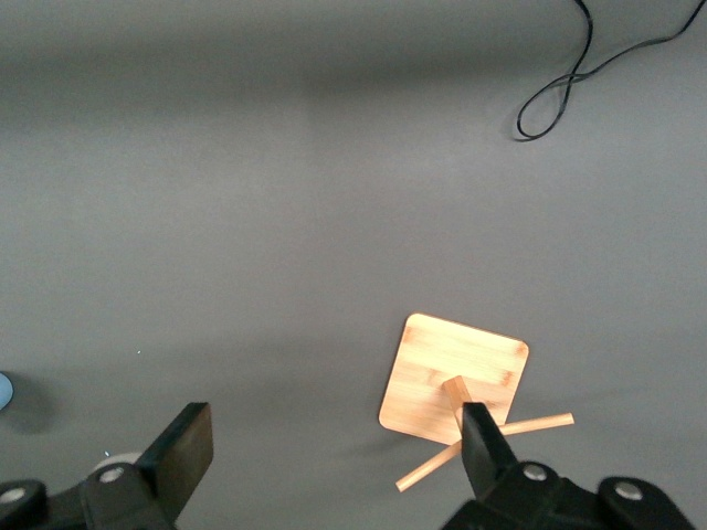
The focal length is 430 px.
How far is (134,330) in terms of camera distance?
1.901 feet

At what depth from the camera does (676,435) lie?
56.0 cm

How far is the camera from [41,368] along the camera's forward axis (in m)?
0.59

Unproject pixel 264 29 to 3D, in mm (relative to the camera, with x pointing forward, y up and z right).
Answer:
(524, 293, -113)

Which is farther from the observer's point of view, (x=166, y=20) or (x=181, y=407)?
(x=181, y=407)

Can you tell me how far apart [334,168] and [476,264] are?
0.716ft

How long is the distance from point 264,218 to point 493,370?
1.162 ft

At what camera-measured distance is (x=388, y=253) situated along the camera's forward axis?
549mm

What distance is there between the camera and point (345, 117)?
53.1cm

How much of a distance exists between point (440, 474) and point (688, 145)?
1.723ft

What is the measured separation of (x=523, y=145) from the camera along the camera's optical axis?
52.5cm

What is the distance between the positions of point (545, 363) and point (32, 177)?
0.72 meters

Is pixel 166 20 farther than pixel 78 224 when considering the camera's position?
No

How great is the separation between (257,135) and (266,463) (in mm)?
444

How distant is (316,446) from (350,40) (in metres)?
0.53

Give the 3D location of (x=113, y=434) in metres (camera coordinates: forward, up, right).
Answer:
(0.599, -0.238, -0.344)

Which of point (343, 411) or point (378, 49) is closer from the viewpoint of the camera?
point (378, 49)

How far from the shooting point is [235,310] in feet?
1.87

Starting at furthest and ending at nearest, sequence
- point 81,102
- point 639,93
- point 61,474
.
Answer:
point 61,474 → point 81,102 → point 639,93

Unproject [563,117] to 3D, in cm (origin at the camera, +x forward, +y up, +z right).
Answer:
(51.8, 18.2, 25.4)

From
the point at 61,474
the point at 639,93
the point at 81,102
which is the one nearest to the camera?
the point at 639,93

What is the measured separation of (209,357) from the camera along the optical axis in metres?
0.58

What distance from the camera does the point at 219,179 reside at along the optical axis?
54.8 cm
